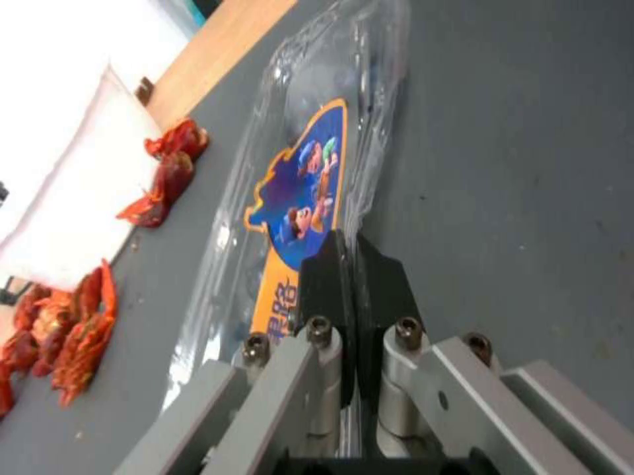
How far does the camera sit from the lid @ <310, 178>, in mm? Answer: approximately 165mm
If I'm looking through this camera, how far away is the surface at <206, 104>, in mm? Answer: approximately 367mm
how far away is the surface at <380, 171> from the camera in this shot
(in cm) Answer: approximately 16.3cm
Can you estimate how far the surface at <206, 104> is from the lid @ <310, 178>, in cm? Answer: approximately 25.5cm
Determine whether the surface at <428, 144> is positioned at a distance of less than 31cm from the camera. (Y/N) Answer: Y
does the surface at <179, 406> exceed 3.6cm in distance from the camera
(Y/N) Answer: Y
